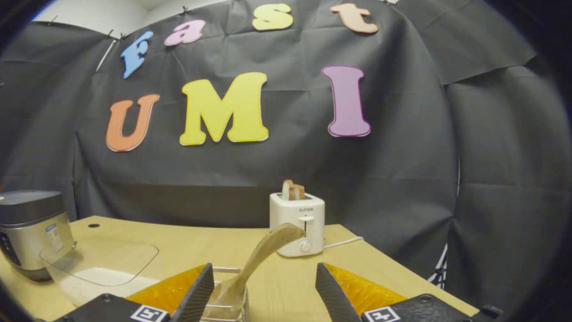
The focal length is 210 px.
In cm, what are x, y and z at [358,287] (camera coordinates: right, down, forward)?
(4.7, 8.6, 9.6)

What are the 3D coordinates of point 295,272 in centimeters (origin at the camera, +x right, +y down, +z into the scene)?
(2.7, 27.9, 38.9)

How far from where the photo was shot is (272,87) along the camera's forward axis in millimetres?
732

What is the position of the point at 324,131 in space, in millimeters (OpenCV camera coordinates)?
(137, -119, 699)

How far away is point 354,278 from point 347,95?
0.705 metres

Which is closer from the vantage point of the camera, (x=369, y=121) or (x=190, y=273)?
(x=190, y=273)

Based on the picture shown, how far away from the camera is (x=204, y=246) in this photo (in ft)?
1.716

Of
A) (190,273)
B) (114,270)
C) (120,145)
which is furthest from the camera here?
(120,145)

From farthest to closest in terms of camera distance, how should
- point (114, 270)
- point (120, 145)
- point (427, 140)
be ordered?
point (120, 145)
point (427, 140)
point (114, 270)

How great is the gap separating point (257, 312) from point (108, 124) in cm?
112.1

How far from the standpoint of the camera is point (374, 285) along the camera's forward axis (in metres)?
0.095

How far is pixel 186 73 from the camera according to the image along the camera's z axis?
30.27 inches

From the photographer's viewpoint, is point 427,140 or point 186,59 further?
point 186,59

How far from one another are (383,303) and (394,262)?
1.411ft

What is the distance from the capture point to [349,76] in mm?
691

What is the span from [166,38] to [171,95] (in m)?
0.496

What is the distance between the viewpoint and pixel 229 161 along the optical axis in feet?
2.365

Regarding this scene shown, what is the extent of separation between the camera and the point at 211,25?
793mm

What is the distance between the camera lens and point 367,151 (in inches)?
27.27

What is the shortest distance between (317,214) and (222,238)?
347 mm

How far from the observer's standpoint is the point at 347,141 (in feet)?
2.280

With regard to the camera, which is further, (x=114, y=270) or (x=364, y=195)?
(x=364, y=195)

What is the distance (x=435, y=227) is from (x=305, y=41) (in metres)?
0.992
